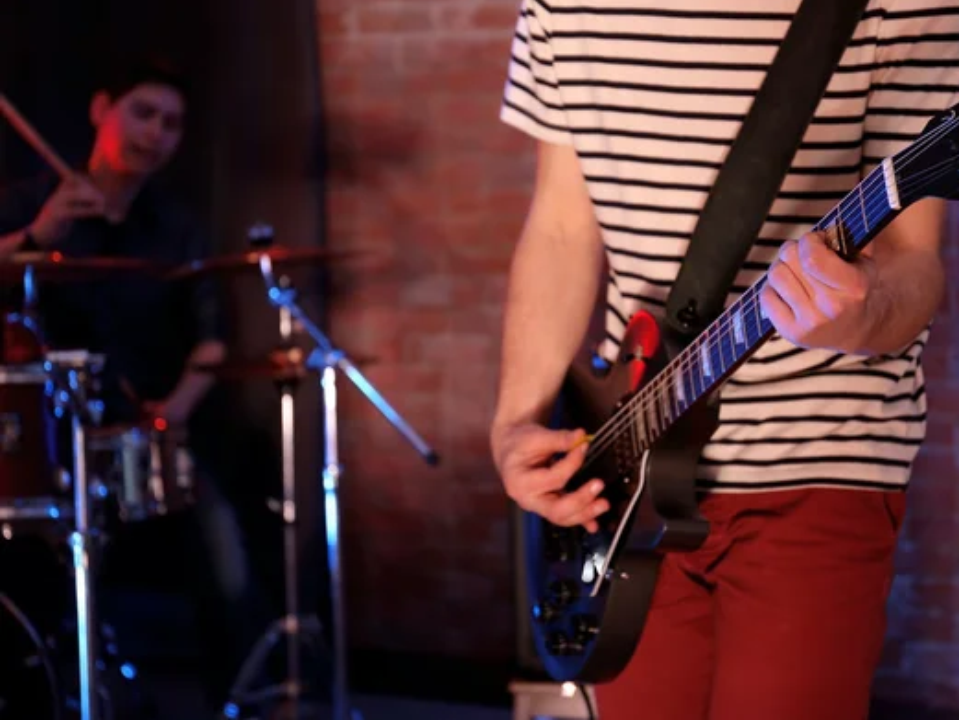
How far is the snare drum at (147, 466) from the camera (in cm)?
356.4
